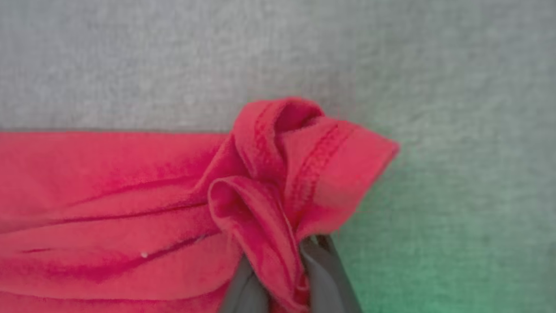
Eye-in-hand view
> Can you tell how far the stitched hem seen at (328,156) is from the camera? Measure in centimeters. No need to be exact. Format: JSON
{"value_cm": 7}
> Give me the depth of the point at (285,23). Measure in centimeters. No need to be exact. Format: JSON
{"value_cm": 10}
> Say whether the point at (391,233) is located less than 11 centimetres from the camera that shot this. Format: JSON
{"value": true}
> please estimate depth for the faint green glow seen at (458,285)
Measure in centimeters. No need to be exact. Format: JSON
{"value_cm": 8}
> Tell me if the point at (399,262) is beyond 5 centimetres from the camera. Format: JSON
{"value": true}
